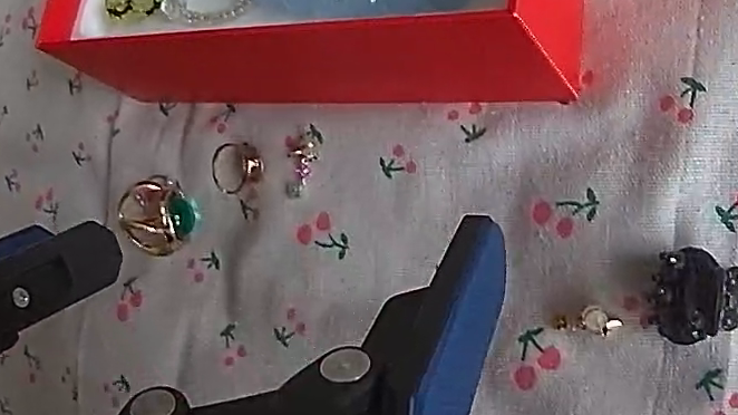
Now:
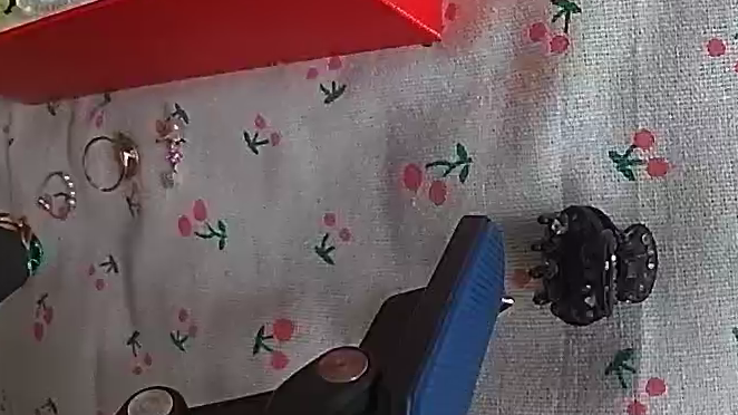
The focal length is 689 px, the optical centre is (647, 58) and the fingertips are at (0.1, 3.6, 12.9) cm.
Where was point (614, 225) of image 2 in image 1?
[720, 265]
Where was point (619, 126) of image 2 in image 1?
[726, 187]
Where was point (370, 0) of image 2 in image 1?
[545, 65]
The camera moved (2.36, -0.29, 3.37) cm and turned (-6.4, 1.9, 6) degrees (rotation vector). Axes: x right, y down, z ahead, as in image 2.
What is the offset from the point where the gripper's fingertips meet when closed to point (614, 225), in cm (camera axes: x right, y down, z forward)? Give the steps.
In image 1: (720, 265)
Lens distortion: small
With the camera's turn undone = (720, 265) rotated by (6.4, -1.9, -6) degrees = (712, 176)
Shift in x = 712 - 614 = 98 px
Pixels from centre = 712 - 647 = 65 px
Depth = (focal length · move right - pixels from centre · move ahead) / shift = (689 · 2.36 - 65 · 3.37) / 98 = (1626.04 - 219.05) / 98 = 1406.99 / 98 = 14.4 cm
Right of the camera = (x - centre x) · depth / focal length = (614 - 647) · 14.4 / 689 = -0.7 cm
Down from the camera = (y - centre y) · depth / focal length = (225 - 58) · 14.4 / 689 = 3.5 cm
Offset = (right, down, depth) - fingertips = (-0.7, 3.5, 14.4) - (0.1, 3.6, 12.9) = (-0.8, -0.1, 1.5) cm
Between the fingers? maybe
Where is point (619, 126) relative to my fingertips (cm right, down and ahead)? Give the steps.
In image 1: (726, 187)
Lens distortion: small
With the camera's turn undone = (726, 187) rotated by (6.4, -1.9, -6) degrees = (711, 101)
Shift in x = 711 - 619 = 92 px
Pixels from centre = 711 - 647 = 64 px
Depth = (focal length · move right - pixels from centre · move ahead) / shift = (689 · 2.36 - 64 · 3.37) / 92 = (1626.04 - 215.68) / 92 = 1410.36 / 92 = 15.3 cm
Right of the camera = (x - centre x) · depth / focal length = (619 - 647) · 15.3 / 689 = -0.6 cm
Down from the camera = (y - centre y) · depth / focal length = (126 - 58) · 15.3 / 689 = 1.5 cm
Offset = (right, down, depth) - fingertips = (-0.6, 1.5, 15.3) - (0.1, 3.6, 12.9) = (-0.7, -2.1, 2.4) cm
Between the fingers? no
